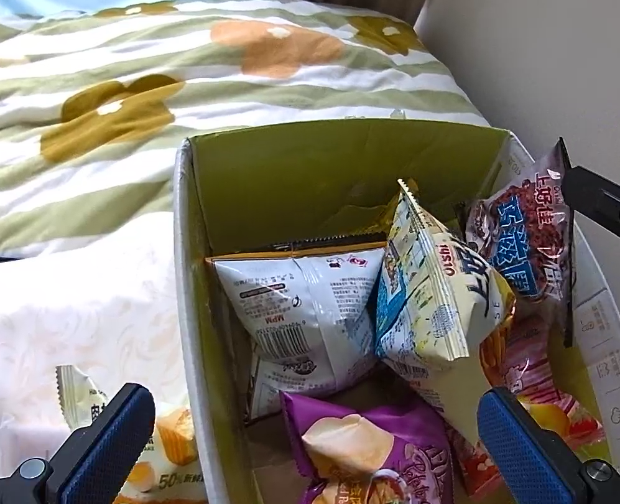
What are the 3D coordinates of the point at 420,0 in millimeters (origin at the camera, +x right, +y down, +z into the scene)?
(415, -977, 1209)

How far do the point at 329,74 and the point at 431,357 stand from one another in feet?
2.725

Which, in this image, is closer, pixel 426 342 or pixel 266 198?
pixel 426 342

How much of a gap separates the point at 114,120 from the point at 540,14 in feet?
3.466

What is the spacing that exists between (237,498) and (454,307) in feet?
0.476

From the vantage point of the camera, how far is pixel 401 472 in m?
0.186

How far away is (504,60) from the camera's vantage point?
3.038 ft

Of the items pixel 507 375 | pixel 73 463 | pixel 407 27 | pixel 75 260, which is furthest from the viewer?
pixel 407 27

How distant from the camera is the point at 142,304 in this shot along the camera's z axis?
310mm

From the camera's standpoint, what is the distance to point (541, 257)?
221mm

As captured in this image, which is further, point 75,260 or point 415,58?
point 415,58

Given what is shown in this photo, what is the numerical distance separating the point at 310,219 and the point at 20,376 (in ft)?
0.948

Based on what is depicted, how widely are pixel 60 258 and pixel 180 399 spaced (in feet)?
0.623

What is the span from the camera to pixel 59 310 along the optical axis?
0.952 ft

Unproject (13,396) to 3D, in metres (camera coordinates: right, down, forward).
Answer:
(-0.255, 0.117, 0.239)

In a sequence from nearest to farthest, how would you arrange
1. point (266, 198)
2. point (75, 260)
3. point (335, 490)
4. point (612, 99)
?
1. point (335, 490)
2. point (266, 198)
3. point (75, 260)
4. point (612, 99)

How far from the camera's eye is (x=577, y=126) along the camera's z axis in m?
0.727

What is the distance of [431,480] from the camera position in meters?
0.189

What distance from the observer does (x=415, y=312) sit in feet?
0.694

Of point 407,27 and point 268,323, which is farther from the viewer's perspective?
point 407,27

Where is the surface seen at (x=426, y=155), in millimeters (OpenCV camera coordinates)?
(96, -81, 303)

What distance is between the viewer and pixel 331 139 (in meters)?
0.270

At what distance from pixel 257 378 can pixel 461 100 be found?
3.056 ft
